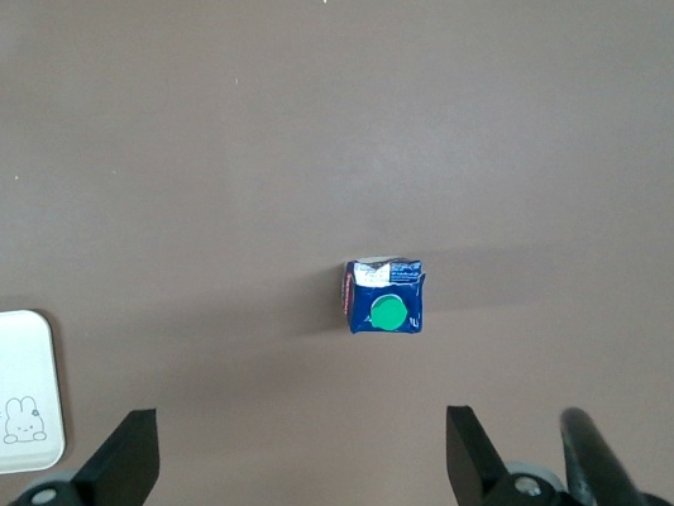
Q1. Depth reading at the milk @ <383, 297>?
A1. 45.1 centimetres

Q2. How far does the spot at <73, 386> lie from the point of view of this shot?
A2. 66.6 centimetres

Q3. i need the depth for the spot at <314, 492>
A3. 67.1 centimetres

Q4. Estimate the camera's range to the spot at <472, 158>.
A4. 63.4 centimetres

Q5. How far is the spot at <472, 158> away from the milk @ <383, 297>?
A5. 27.9 centimetres

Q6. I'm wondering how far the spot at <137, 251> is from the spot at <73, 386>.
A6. 20.6 centimetres

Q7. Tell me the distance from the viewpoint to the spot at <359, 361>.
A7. 65.7 centimetres

